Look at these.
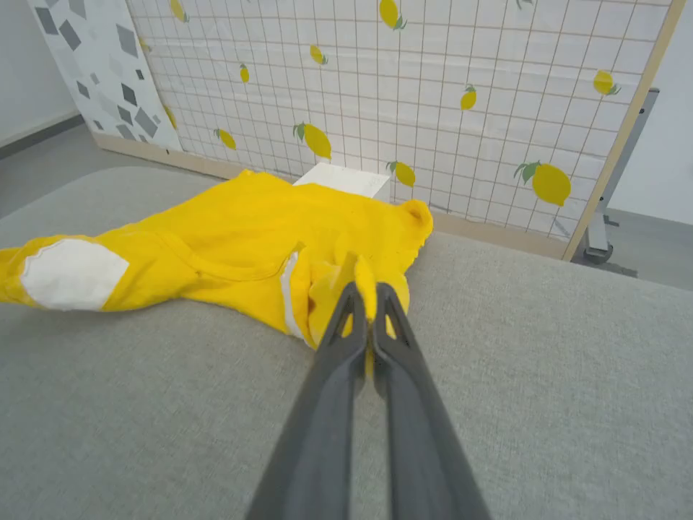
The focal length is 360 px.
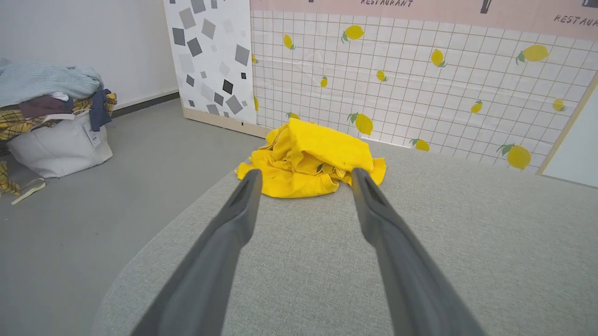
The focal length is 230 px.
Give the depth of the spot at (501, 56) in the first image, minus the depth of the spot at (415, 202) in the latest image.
0.310 m.
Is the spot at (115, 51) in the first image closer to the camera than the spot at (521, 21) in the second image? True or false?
False.
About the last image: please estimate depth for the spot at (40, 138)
About 0.834 m.
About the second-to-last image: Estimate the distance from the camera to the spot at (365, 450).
About 0.212 m.
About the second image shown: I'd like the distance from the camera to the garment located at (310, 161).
About 0.349 m.
